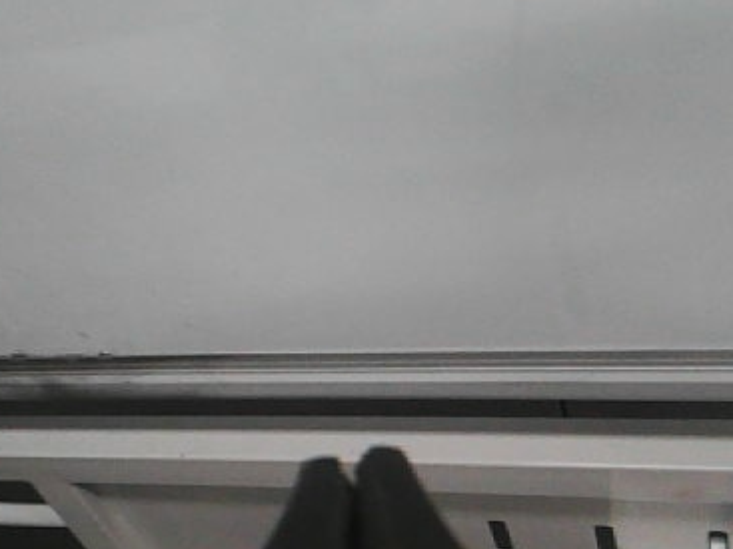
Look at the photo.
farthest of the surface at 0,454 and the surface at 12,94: The surface at 0,454.
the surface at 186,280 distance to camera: 11.9 inches.
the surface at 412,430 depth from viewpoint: 13.8 inches.
